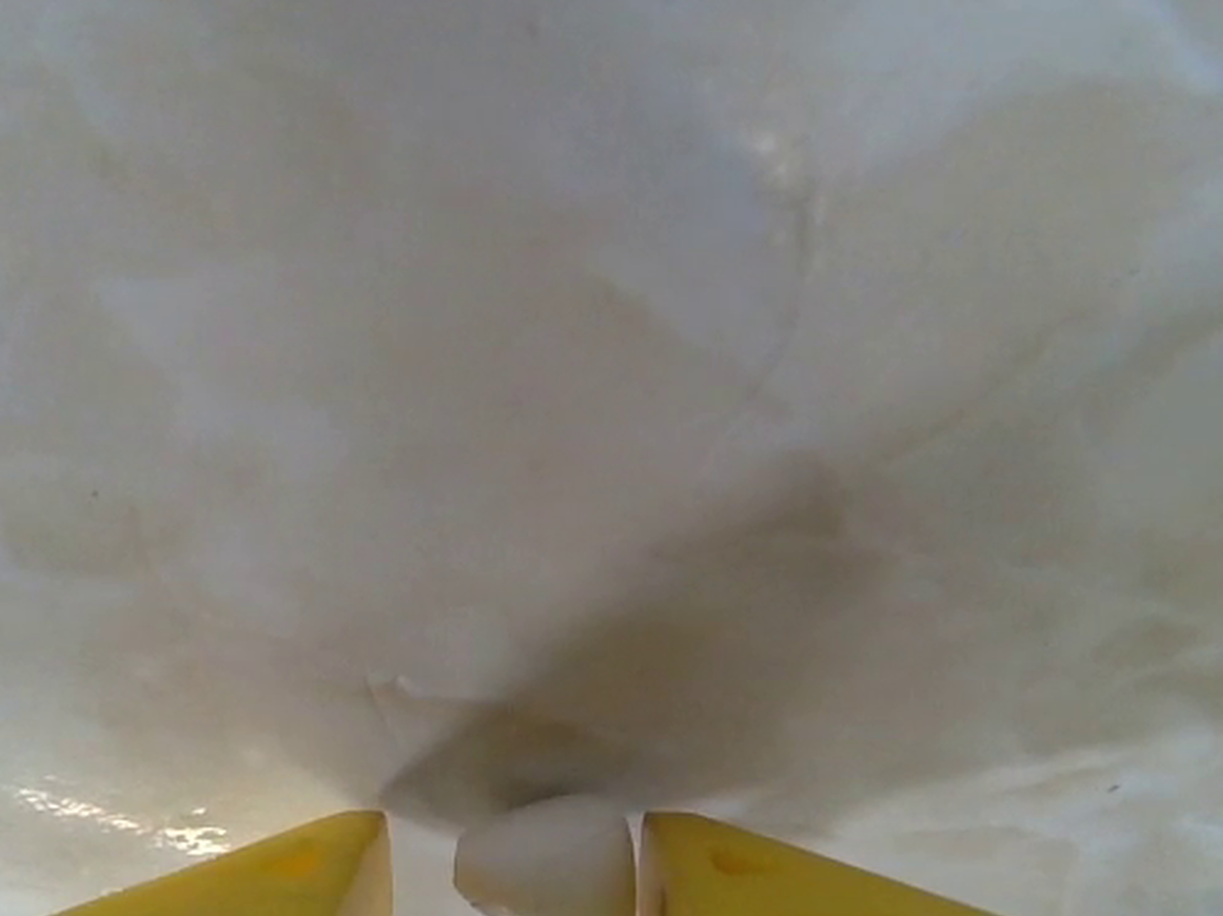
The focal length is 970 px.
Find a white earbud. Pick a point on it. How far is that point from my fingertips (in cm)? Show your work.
Where the fingertips would meet: at (517, 859), depth ≈ 9.3 cm
White earbud: at (546, 870), depth ≈ 8.6 cm
Ahead = object depth - fingertip depth = 8.6 - 9.3 = -0.7 cm
Right of the fingertips ≈ 0.3 cm
Down from the fingertips ≈ -0.2 cm
Straight-line distance = √(ahead² + right² + down²) = √((-0.7)² + 0.3² + (-0.2)²) = 0.8 cm
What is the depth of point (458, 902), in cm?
10.5
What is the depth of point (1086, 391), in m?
0.066
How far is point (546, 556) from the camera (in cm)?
7.1
